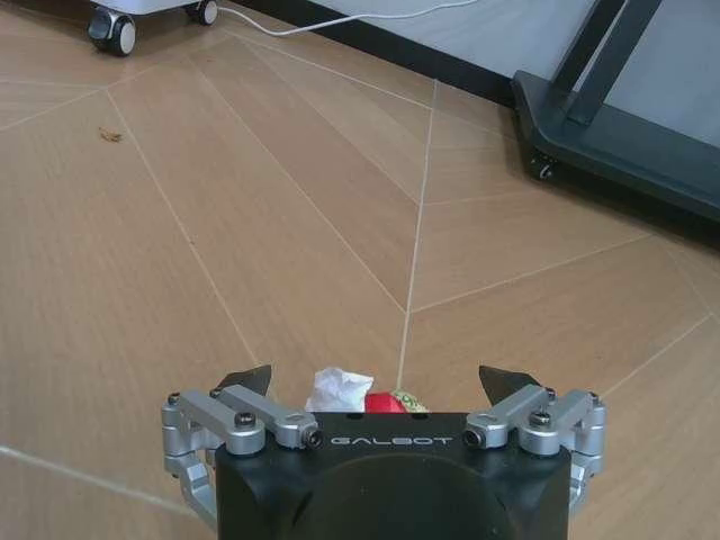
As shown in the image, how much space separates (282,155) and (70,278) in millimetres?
286

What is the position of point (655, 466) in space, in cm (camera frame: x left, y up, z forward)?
(-23.0, -14.7, 33.3)

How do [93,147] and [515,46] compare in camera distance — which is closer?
[93,147]

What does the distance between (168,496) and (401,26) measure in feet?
3.331

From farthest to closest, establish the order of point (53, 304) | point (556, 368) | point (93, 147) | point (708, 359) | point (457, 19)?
point (457, 19), point (708, 359), point (93, 147), point (556, 368), point (53, 304)

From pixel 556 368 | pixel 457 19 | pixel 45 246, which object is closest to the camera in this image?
pixel 45 246

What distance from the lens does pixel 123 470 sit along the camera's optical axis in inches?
8.85

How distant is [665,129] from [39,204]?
1113mm

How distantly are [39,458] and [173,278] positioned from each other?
14.6 centimetres

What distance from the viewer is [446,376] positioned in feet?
1.115

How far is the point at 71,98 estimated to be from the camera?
0.474 m

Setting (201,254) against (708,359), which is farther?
(708,359)

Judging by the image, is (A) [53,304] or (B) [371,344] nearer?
(A) [53,304]

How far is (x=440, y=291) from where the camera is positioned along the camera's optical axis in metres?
0.418

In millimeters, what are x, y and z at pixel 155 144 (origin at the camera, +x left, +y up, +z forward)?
(208, 136, 458)

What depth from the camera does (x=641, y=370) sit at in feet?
1.367

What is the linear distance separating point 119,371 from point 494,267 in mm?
371

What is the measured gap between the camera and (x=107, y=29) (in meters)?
0.555

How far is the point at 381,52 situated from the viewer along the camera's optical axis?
996 mm

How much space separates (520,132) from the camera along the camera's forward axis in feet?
2.943

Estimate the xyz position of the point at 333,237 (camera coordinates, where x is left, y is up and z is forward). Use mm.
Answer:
(21, 35, 433)

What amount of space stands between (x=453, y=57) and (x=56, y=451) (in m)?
1.022

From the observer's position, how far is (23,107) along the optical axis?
435 millimetres
